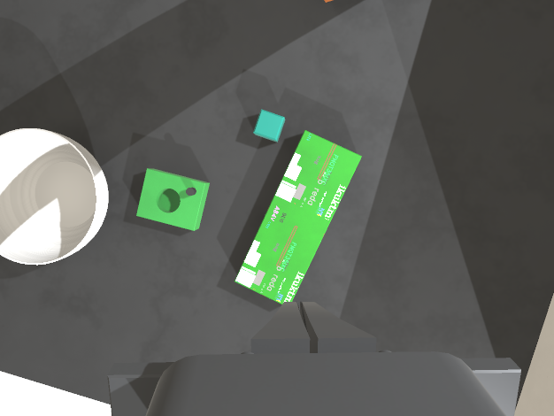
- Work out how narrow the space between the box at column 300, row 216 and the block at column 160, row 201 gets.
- 2.4 inches
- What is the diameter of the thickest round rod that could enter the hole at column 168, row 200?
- 1.0 inches
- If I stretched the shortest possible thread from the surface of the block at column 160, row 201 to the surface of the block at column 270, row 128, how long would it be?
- 2.9 inches
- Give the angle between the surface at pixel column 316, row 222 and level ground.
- 0°
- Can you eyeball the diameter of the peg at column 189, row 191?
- 0.3 inches
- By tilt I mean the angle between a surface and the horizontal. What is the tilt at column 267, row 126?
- 0°
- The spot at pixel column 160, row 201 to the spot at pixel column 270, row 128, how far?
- 5.7 inches
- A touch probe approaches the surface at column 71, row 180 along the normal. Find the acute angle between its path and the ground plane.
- 90°
